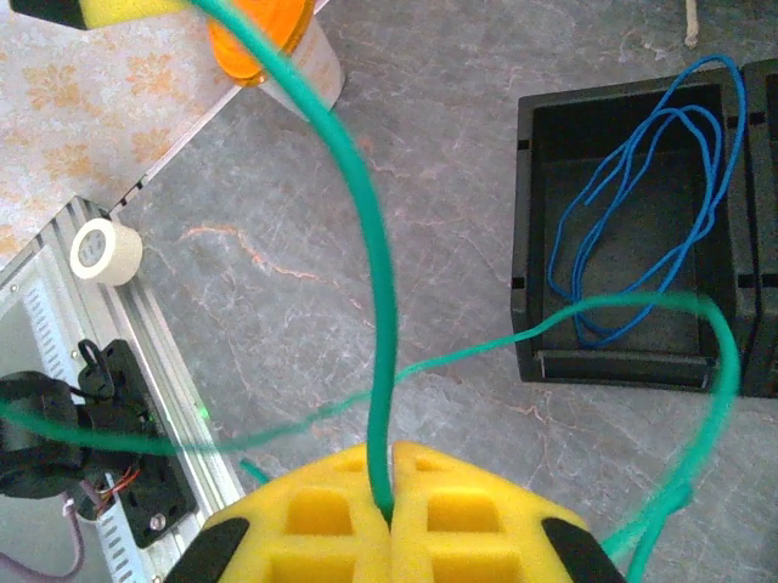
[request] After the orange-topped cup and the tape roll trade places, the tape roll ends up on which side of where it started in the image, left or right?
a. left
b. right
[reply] b
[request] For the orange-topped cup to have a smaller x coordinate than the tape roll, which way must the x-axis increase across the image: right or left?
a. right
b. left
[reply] b
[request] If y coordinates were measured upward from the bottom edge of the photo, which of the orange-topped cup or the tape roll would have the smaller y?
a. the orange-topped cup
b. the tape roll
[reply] b
